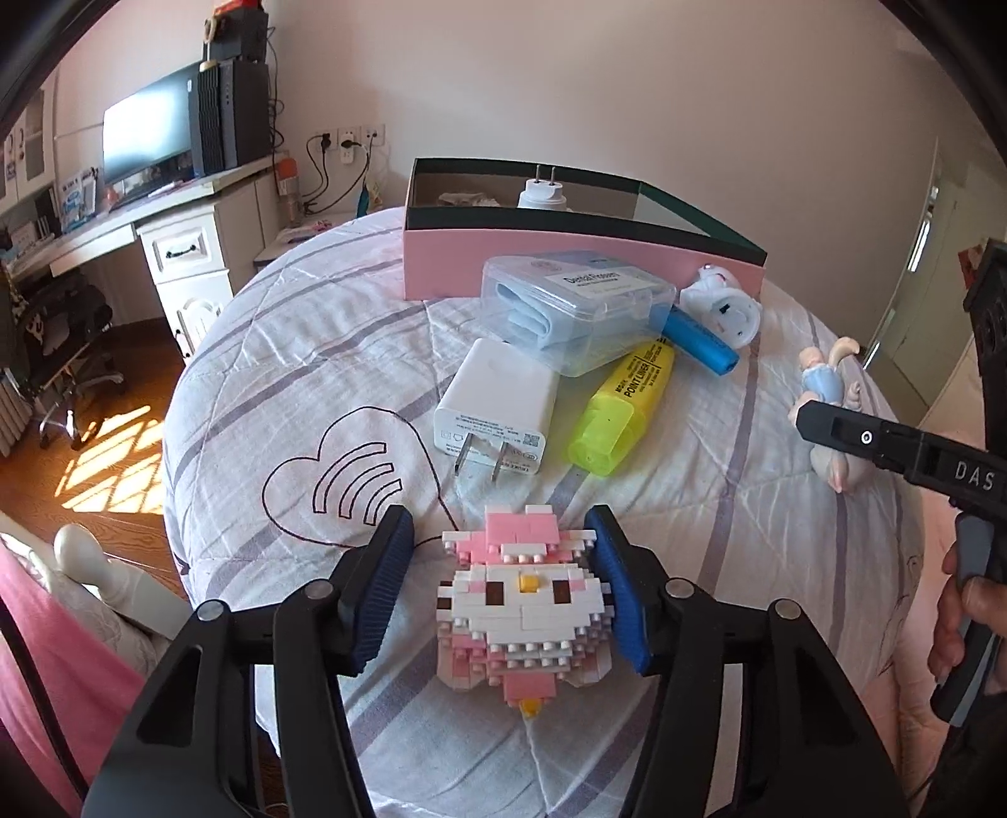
If I want to set a napkin beside the white plug on the side away from the blue marker located at [699, 340], which side of the white plug is that in the image, right or left?
left

If the blue marker located at [699, 340] were moved halfway toward the charger, would it then be left of the charger in the camera's view?
no

Moving at the same steady speed straight from the camera, which could the gripper reach first, the charger or the white plug?
the charger

If this were one lens of a stereo pair, which would show the larger disparity between left and right images: the yellow marker located at [624, 403] or the white plug?
the yellow marker

